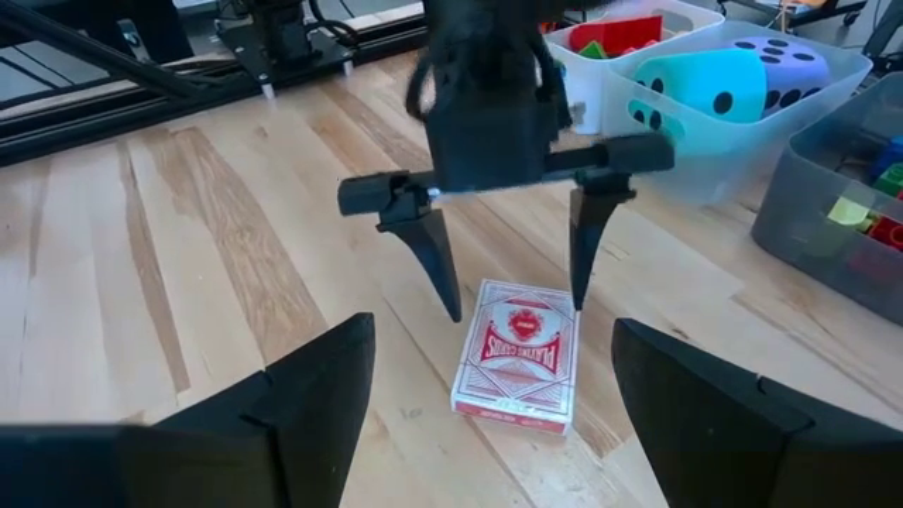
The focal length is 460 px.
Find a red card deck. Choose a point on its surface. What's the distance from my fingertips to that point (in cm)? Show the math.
Where the fingertips would meet: at (497, 333), depth ≈ 10.9 cm
Red card deck: at (515, 380), depth ≈ 26.1 cm
Forward = object depth - fingertip depth = 26.1 - 10.9 = 15.2 cm
Right of the fingertips ≈ 2.5 cm
Down from the fingertips ≈ 5.2 cm
Straight-line distance = sqrt(forward^2 + right^2 + down^2) = sqrt(15.2^2 + 2.5^2 + 5.2^2) = 16.3 cm
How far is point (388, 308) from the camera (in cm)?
32.2
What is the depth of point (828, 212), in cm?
29.5
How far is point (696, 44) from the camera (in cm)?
44.4
